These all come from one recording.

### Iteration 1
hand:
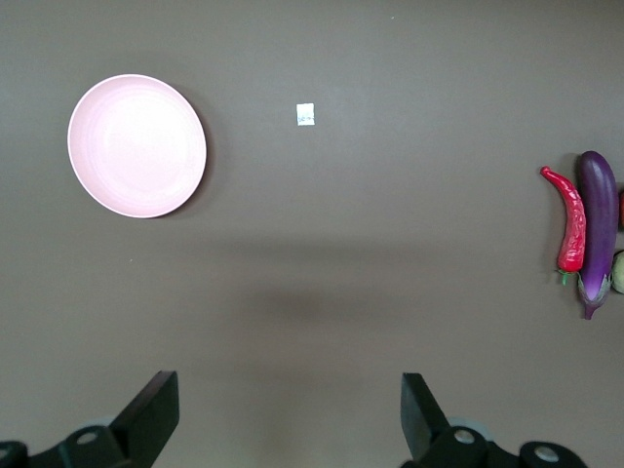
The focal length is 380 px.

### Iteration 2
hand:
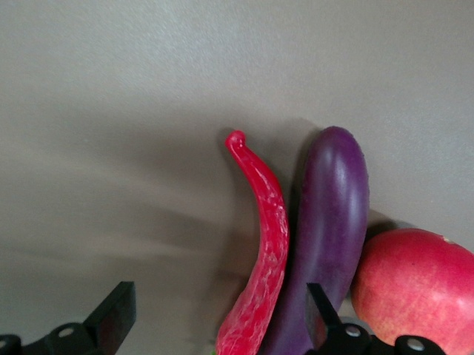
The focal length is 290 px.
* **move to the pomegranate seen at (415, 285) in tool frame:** right 0.11 m / up 0.00 m / back 0.00 m
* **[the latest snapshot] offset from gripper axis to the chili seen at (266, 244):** right 0.03 m / up 0.02 m
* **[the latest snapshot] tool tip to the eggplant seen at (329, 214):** 0.07 m
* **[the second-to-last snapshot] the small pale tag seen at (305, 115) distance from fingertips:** 0.45 m
